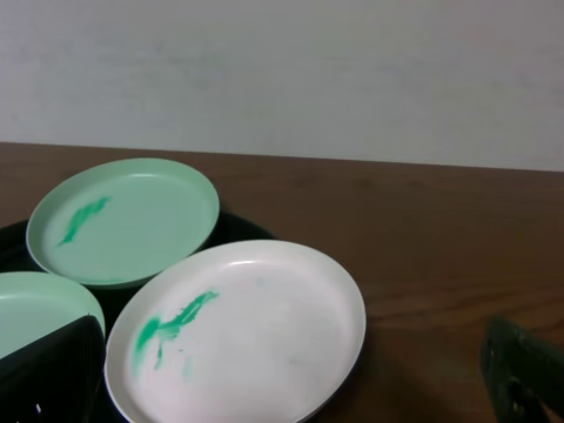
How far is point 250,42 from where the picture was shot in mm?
527

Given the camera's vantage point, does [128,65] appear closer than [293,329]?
No

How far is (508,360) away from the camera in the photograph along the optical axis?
8.3 centimetres

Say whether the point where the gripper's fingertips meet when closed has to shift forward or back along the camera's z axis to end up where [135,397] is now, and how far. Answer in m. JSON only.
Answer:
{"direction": "forward", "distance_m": 0.152}

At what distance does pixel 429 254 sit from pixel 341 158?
248 mm

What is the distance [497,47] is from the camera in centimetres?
51.4

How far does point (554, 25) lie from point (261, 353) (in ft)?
1.84

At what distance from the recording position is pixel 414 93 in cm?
55.2

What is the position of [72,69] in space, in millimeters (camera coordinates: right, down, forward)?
(-308, -208, 558)

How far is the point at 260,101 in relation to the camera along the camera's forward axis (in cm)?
56.8

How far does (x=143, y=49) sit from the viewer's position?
0.54 meters

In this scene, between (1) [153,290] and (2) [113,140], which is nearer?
(1) [153,290]

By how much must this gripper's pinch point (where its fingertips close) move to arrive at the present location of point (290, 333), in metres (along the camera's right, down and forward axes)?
(0.006, 0.058, 0.194)

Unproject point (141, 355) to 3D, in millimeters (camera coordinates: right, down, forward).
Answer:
(-101, 103, 274)

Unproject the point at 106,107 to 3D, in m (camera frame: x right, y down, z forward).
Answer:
(-0.270, -0.160, 0.585)

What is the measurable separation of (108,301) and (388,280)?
25.4cm

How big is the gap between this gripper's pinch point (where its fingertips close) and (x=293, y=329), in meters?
0.20

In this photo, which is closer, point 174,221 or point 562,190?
point 174,221

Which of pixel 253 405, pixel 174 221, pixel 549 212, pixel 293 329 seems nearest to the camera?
pixel 253 405

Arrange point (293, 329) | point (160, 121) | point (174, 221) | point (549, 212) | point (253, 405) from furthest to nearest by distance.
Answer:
1. point (160, 121)
2. point (549, 212)
3. point (174, 221)
4. point (293, 329)
5. point (253, 405)

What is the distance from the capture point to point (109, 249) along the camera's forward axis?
0.37 m

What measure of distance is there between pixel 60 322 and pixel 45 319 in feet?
0.05

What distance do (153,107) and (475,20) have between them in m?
0.47

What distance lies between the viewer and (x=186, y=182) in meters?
0.44

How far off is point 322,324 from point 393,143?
385 millimetres

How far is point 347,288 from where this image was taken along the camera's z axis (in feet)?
0.98

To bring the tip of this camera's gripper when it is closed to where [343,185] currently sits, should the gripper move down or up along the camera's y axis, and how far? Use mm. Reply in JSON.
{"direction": "up", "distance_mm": 72}
